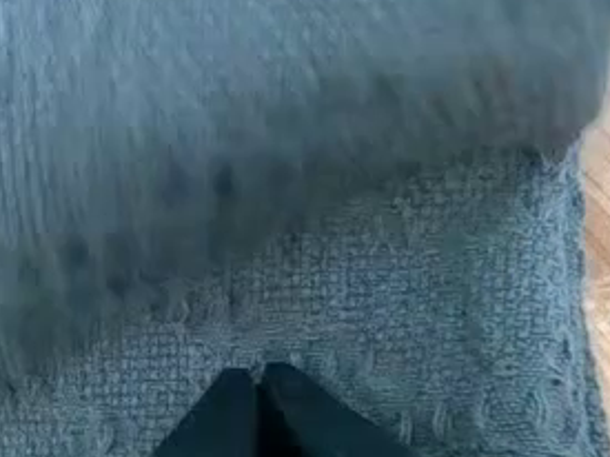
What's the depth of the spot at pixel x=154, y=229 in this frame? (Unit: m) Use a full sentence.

The distance between the lens and the spot at pixel x=154, y=229 is 0.110 meters.

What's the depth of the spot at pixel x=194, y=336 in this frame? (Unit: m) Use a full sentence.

The distance between the lens and the spot at pixel x=194, y=336 is 0.113 meters.

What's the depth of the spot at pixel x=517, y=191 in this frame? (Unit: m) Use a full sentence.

The distance between the lens and the spot at pixel x=517, y=191 is 0.120 meters.

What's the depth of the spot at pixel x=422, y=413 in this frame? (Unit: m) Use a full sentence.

The distance between the lens and the spot at pixel x=422, y=413 is 0.105 meters.

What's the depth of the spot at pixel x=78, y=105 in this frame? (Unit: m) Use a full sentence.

The distance between the lens and the spot at pixel x=78, y=105 is 0.103 meters.

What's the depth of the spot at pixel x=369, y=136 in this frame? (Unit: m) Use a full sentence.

The distance between the lens and the spot at pixel x=369, y=136 is 0.115 meters.

